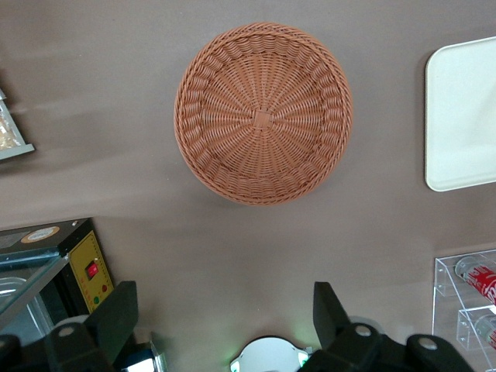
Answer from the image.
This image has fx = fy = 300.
left or right of the gripper, the round reddish-brown wicker basket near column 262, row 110? Right, I think.
how far till the fingertips are even with the round reddish-brown wicker basket 39.1 cm or so.
